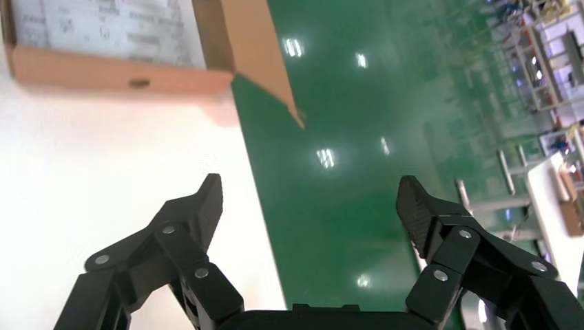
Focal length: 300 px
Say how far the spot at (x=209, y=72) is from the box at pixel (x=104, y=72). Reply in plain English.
The 3D distance between the spot at (x=209, y=72) and the box at pixel (x=104, y=72) comes to 0.087 meters.
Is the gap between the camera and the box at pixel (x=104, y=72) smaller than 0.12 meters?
no
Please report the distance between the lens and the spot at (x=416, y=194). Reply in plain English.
The depth of the spot at (x=416, y=194) is 0.133 meters.
